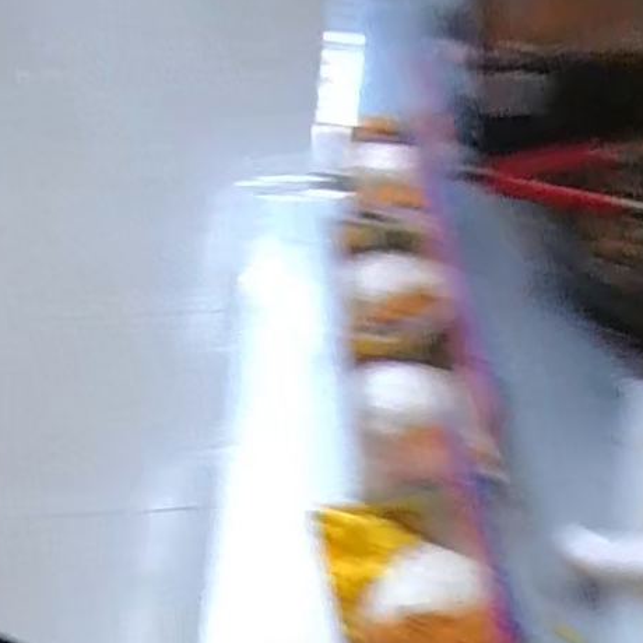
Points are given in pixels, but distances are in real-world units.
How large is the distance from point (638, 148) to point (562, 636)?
541mm

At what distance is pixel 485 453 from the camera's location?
0.602 metres

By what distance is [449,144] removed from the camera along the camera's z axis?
2.994 ft

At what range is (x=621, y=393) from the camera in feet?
2.267

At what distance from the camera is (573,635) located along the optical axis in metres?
0.541

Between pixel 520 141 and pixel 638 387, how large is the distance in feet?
1.096

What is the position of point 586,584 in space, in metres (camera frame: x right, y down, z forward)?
(0.193, 0.193, 0.551)

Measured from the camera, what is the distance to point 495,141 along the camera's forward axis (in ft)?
2.918

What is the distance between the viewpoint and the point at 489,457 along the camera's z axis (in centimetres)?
59.9

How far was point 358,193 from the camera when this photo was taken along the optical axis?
0.923 m

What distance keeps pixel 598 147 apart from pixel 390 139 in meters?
0.234

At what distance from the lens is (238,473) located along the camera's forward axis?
70.06 inches

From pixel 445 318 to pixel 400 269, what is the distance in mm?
107

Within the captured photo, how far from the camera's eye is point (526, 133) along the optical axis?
0.898m

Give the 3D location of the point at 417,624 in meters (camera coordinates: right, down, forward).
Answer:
(0.062, 0.197, 0.505)

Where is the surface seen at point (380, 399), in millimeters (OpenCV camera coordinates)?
(52, 66, 681)

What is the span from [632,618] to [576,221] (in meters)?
0.396

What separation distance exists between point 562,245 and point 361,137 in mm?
288
